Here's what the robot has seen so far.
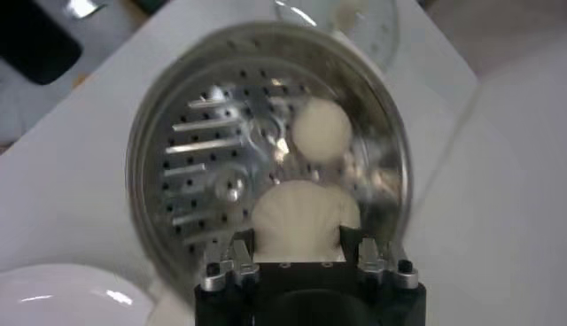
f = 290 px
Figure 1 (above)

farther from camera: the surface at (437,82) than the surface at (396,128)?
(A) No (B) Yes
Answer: B
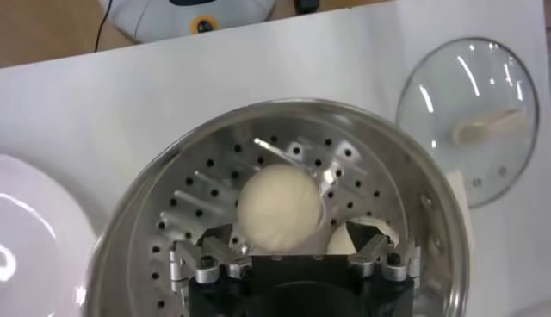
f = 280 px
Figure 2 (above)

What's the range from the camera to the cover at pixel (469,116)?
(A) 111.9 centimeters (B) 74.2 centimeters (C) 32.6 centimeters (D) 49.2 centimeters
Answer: D
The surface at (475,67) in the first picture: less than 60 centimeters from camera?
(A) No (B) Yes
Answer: A
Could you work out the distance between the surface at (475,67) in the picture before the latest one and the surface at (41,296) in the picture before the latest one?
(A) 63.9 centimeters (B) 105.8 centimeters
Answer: B
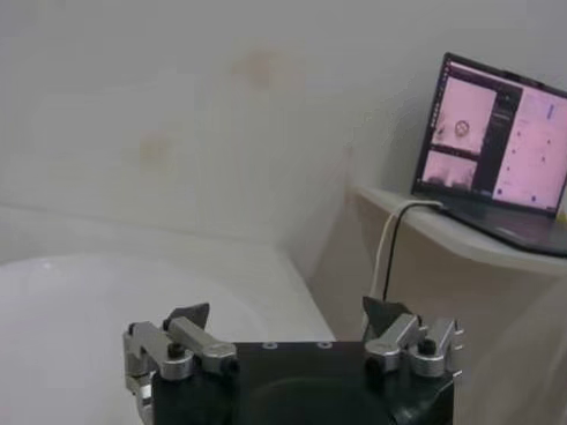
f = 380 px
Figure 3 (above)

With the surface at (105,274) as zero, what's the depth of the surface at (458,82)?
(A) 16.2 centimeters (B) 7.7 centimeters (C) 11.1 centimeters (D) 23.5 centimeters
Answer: D
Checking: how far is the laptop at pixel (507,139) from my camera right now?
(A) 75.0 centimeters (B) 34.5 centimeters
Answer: A
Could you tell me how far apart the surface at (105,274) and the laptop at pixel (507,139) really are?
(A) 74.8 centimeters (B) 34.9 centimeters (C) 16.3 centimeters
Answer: A
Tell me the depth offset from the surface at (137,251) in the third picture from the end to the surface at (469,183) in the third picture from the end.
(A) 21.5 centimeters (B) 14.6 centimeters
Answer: B
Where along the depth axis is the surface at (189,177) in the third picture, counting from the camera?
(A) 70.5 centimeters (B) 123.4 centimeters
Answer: A
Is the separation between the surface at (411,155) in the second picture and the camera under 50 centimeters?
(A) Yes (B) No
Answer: A
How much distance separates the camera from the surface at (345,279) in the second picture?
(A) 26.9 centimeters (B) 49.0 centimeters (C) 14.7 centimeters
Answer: C
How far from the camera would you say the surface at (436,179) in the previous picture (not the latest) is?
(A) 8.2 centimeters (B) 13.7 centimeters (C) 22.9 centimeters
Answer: C
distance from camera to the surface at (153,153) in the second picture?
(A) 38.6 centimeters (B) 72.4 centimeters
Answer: A
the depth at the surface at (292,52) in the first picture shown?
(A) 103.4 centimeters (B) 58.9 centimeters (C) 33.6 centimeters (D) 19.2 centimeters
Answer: C
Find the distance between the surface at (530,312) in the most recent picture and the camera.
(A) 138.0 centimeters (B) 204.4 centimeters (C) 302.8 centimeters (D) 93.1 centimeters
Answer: D
